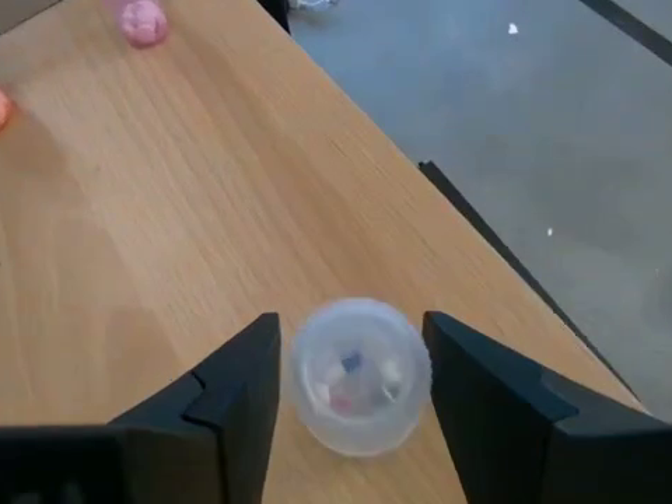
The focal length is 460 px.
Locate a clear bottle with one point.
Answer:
[359, 377]

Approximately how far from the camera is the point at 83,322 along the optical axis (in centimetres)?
16.5

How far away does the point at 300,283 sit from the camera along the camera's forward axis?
16.7 cm

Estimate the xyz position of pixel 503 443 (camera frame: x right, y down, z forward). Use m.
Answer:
(0.026, 0.030, 0.072)

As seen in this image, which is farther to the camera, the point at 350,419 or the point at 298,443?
the point at 298,443

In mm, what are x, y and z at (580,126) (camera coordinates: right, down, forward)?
(721, -371, 1370)

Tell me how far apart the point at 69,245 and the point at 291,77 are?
11.7cm

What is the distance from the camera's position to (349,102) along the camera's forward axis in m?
0.195

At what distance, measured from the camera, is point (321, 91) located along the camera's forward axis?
197mm

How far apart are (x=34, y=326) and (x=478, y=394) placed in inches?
6.41

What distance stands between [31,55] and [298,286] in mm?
178

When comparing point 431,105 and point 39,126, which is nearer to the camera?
point 39,126

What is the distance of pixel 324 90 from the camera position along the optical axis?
19.7cm

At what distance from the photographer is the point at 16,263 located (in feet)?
0.572

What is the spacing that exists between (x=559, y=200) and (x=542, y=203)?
0.156 ft

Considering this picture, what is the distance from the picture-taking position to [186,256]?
17.2cm

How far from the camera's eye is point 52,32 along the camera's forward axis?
216mm

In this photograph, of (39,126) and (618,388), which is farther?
(39,126)
